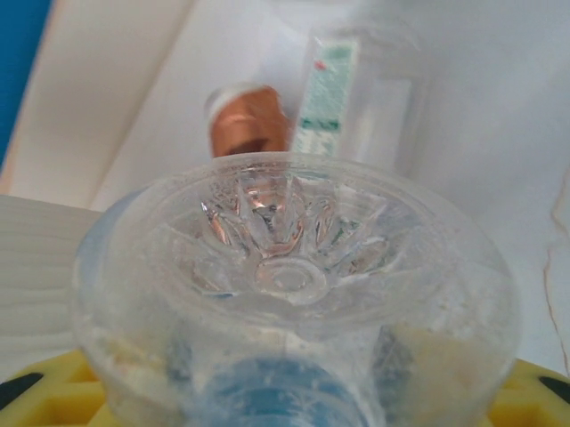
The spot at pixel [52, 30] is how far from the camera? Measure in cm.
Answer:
It's 38.2 cm away.
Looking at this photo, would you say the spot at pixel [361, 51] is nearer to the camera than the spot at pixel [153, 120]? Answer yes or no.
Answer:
yes
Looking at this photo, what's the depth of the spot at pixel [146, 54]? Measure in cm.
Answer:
Depth: 44.1 cm.
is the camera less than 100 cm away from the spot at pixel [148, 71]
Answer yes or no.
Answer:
yes
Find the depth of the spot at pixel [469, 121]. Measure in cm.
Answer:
I'd say 18.3 cm.
